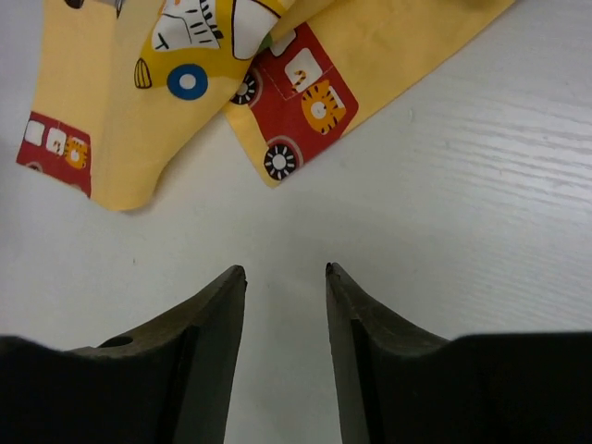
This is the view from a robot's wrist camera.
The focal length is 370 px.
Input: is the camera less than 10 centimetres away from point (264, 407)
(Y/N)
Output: N
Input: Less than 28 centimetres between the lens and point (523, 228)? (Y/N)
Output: Y
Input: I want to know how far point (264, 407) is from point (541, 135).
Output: 18.6 centimetres
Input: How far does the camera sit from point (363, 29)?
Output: 17.0 centimetres
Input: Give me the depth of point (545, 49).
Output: 14.4 centimetres
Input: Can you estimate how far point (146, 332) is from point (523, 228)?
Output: 14.4 centimetres
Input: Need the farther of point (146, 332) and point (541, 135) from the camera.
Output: Point (541, 135)
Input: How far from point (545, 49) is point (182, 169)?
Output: 18.5 centimetres
